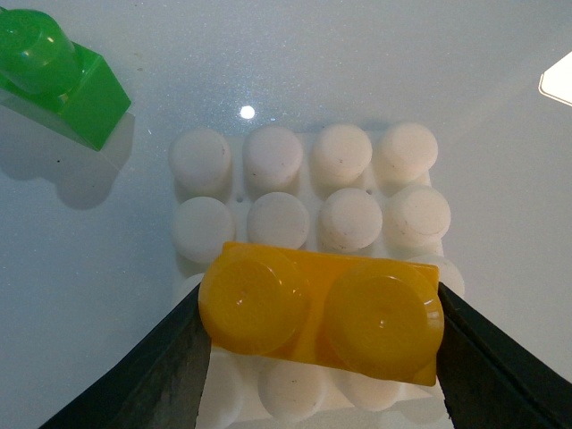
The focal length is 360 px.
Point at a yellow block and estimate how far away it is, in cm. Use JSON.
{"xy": [350, 313], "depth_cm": 7.9}
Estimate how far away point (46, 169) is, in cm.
17.4
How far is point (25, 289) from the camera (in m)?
0.162
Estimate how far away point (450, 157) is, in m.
0.195
